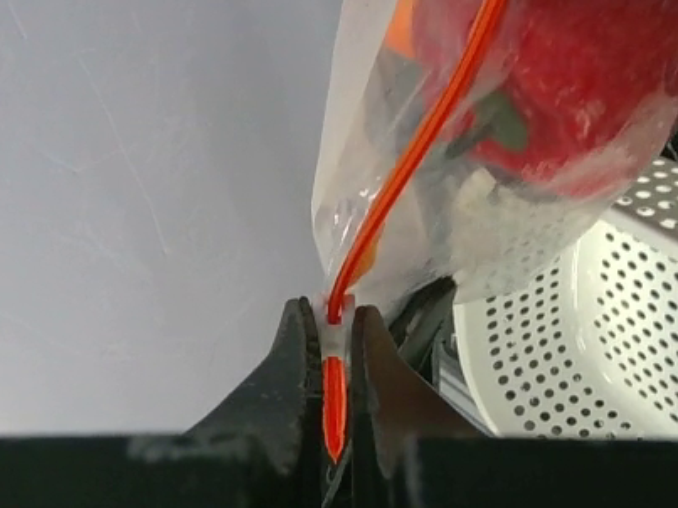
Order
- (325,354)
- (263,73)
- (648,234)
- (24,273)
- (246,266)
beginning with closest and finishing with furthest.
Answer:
1. (325,354)
2. (648,234)
3. (24,273)
4. (263,73)
5. (246,266)

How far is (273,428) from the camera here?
8.0 centimetres

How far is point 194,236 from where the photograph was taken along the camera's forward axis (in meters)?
0.590

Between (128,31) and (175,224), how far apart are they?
0.165m

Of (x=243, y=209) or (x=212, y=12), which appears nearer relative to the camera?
(x=212, y=12)

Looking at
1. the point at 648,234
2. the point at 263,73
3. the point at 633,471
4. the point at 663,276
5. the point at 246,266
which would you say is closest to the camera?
the point at 633,471

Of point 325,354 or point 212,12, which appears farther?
point 212,12

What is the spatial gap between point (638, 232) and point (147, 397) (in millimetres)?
491

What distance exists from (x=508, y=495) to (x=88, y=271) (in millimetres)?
568

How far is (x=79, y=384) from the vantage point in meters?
0.585

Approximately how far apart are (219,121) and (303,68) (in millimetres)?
91

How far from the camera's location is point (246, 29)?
21.80 inches

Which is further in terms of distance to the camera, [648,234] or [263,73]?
[263,73]

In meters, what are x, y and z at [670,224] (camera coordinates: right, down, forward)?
(0.131, -0.012, 0.257)

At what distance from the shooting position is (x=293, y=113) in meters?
0.597

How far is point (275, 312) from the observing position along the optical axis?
2.146 feet

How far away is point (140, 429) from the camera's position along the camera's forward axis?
0.627 meters

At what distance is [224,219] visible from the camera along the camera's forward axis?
59.9 centimetres

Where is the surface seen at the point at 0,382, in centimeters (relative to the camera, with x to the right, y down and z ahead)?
(-28.1, 10.7, 55.2)

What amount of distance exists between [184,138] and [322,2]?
0.170 m

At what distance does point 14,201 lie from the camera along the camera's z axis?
51.2cm

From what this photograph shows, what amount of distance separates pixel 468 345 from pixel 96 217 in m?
0.320

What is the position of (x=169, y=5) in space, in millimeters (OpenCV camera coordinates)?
(-136, -198, 519)
